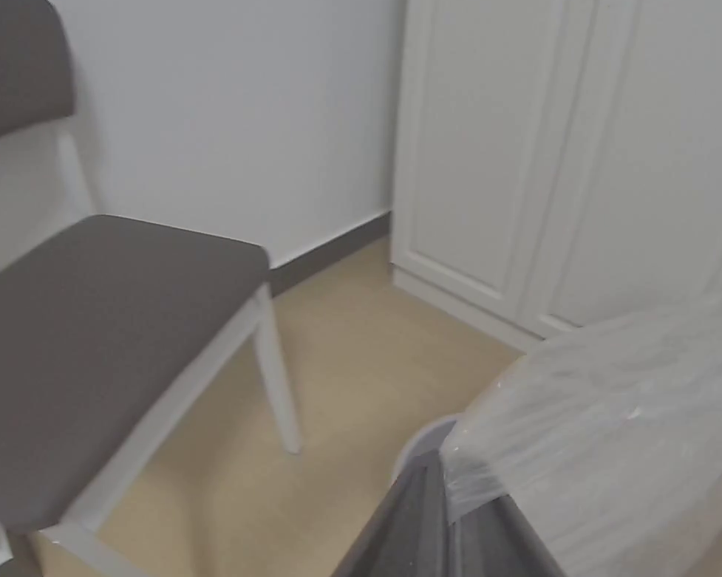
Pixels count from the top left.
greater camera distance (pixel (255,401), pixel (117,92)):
Pixel (255,401)
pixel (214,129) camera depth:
29.9 inches
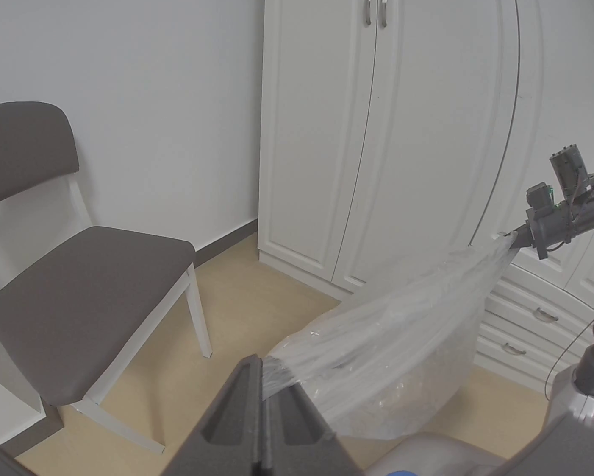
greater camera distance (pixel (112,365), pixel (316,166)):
Pixel (316,166)
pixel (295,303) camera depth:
35.9 inches
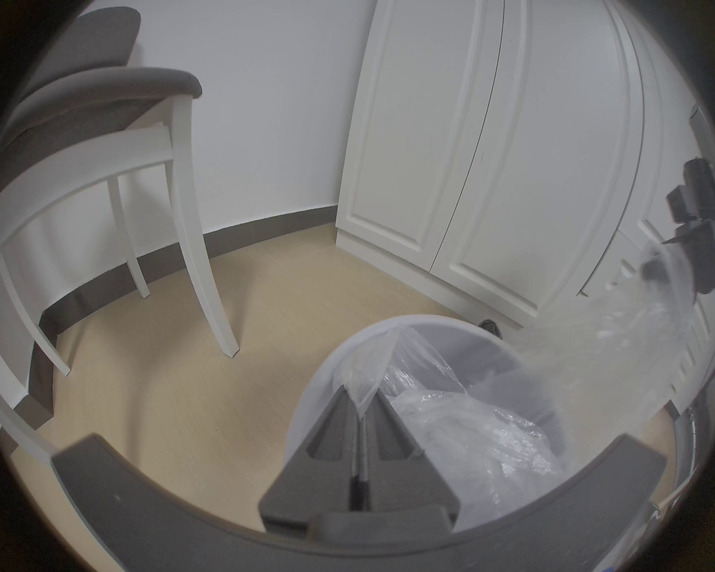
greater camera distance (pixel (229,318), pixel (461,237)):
Pixel (461,237)
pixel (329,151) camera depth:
29.5 inches
